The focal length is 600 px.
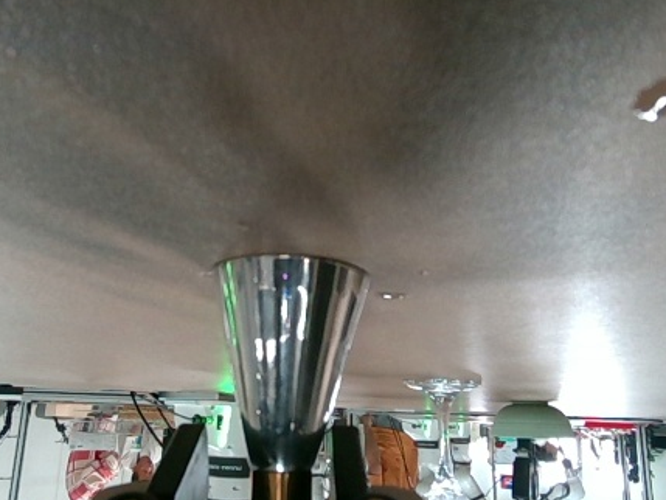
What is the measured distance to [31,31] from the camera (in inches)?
2.40

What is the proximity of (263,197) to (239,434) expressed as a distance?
1093mm

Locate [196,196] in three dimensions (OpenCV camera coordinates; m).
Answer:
(-0.025, -0.010, 0.107)

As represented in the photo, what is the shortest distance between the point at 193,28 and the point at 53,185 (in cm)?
5.6

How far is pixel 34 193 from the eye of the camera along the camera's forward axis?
0.107 meters

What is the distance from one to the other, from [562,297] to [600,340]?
0.322ft

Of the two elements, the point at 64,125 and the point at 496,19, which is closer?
the point at 496,19

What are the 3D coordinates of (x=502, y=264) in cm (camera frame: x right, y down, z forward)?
(4.0, 0.4, 14.6)

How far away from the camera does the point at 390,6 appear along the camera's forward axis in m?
0.058

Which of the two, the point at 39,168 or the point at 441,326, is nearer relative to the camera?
the point at 39,168

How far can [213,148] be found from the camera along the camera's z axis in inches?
3.44

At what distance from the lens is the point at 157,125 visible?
0.081 meters

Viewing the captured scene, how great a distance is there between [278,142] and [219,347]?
0.829 feet

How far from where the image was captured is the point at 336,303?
0.147 metres

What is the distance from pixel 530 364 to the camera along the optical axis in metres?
0.374

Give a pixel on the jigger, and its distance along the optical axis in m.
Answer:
(291, 350), 0.144 m

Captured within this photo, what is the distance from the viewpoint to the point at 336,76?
7.0 centimetres

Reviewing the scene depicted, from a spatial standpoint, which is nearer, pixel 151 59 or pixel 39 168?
pixel 151 59
